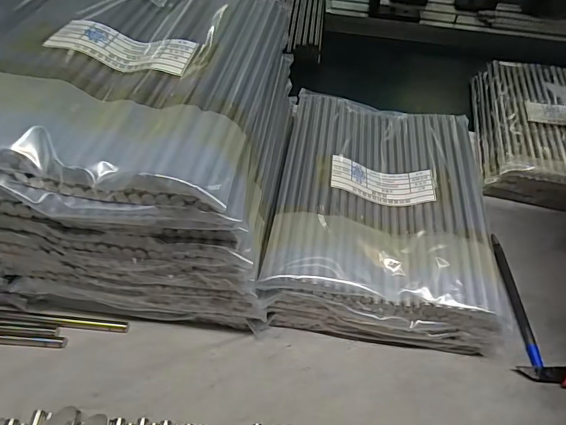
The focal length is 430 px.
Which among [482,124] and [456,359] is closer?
[456,359]

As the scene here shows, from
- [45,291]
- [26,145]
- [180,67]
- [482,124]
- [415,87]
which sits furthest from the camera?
[415,87]

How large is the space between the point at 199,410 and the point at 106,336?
98 millimetres

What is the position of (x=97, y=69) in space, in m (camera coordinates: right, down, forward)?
(-0.124, -0.096, 0.297)

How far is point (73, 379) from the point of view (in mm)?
332

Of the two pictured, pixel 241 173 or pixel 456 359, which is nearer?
pixel 241 173

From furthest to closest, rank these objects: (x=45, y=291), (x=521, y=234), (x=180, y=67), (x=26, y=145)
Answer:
(x=521, y=234), (x=45, y=291), (x=180, y=67), (x=26, y=145)

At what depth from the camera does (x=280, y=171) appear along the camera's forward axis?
39.2 cm

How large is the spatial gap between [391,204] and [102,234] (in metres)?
0.234

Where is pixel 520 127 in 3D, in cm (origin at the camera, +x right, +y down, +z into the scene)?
(26.8, -9.6, 47.4)

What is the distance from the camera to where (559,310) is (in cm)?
38.1

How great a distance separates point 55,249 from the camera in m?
0.290

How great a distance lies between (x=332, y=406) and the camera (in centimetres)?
32.2

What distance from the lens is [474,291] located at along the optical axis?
12.37 inches

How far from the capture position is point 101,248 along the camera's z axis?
0.933ft

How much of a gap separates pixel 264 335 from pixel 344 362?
6.8 cm

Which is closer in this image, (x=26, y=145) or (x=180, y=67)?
(x=26, y=145)

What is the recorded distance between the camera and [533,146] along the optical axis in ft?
1.487

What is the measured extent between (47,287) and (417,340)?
291mm

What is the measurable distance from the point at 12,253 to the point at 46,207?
84 mm

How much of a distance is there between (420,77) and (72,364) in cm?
78.1

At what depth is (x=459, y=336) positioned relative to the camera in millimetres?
335

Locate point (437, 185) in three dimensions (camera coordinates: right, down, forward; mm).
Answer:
(141, -24, 385)
